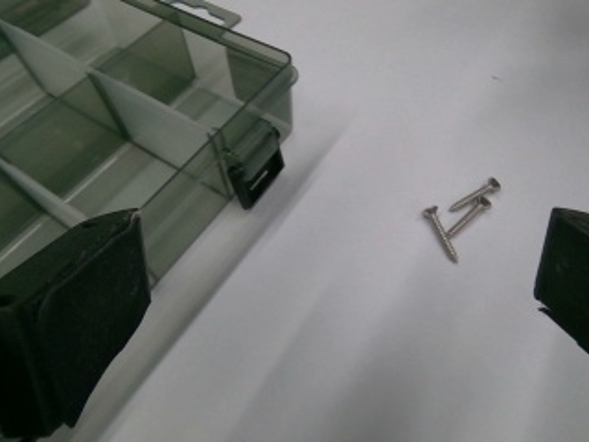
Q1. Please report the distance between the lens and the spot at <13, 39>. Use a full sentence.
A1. The spot at <13, 39> appears at a camera distance of 185mm.

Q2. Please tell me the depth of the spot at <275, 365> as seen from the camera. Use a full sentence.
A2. The range from the camera to the spot at <275, 365> is 139mm.

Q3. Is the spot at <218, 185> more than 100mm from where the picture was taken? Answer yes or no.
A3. Yes.

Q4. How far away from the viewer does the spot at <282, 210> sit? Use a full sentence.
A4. From the viewpoint of this photo, the spot at <282, 210> is 172mm away.

